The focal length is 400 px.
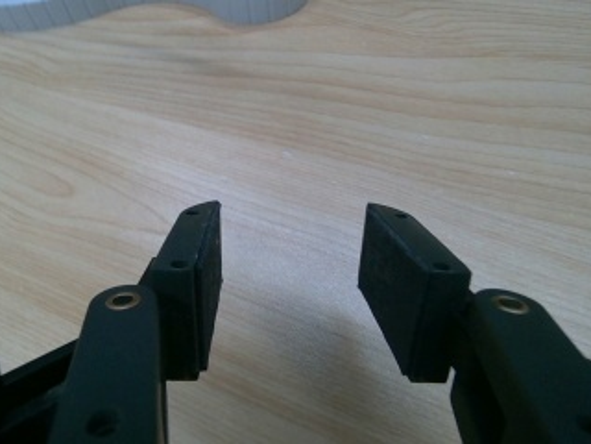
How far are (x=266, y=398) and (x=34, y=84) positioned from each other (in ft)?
0.600

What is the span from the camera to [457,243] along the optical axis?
0.139 metres

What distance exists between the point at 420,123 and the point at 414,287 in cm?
10.7

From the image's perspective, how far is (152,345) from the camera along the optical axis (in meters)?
0.059

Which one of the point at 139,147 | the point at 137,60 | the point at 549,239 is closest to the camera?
the point at 549,239

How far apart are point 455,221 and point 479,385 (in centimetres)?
8.3

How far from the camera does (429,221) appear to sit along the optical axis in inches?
5.64

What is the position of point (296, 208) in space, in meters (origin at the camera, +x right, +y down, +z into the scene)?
(0.000, -0.005, 0.146)

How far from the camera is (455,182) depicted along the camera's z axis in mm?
152

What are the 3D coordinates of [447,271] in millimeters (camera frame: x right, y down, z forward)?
(27, 9, 74)

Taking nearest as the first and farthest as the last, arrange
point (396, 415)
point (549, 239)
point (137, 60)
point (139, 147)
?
point (396, 415) → point (549, 239) → point (139, 147) → point (137, 60)

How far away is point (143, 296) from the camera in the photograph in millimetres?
70

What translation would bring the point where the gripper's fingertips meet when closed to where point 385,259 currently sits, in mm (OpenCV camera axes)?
(21, 0, -22)

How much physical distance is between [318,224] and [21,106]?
0.498 feet

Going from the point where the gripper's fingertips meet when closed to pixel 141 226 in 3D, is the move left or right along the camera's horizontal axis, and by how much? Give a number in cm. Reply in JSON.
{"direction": "left", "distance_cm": 5.5}

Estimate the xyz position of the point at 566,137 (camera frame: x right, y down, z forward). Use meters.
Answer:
(0.103, -0.032, 0.162)

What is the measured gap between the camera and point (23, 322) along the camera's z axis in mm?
123

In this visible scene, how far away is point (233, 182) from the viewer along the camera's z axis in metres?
0.152

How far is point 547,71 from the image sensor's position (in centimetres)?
18.2

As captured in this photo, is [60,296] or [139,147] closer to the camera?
[60,296]

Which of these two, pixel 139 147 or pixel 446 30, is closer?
pixel 139 147

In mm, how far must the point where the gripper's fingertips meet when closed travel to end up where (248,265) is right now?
27

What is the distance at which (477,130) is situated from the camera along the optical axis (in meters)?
0.165

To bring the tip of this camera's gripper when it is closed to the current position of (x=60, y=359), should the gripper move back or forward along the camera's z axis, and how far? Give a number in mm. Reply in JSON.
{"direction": "back", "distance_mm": 48}

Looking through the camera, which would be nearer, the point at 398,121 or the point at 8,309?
the point at 8,309

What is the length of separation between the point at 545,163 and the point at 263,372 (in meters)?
0.127

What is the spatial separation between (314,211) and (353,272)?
2.7 cm
